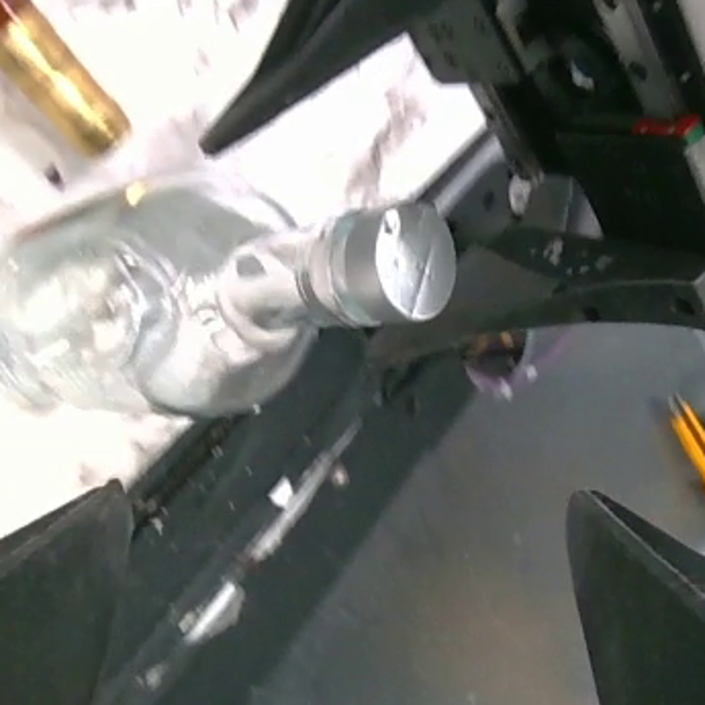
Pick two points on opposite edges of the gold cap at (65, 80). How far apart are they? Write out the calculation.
Real span ≈ 2.6 cm
Edge pixels: (37, 106), (81, 66)
Apparent span = sqrt((81 - 37)^2 + (106 - 66)^2) = 59 px
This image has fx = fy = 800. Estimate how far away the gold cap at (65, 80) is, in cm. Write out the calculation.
Distance from the camera = focal length * real span / apparent span = 800 * 2.6 / 59 = 35.3 cm
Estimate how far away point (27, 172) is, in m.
0.380
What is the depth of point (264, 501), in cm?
47.5
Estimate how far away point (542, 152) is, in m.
0.275
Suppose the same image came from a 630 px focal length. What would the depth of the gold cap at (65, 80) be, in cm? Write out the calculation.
Distance from the camera = focal length * real span / apparent span = 630 * 2.6 / 59 = 27.8 cm
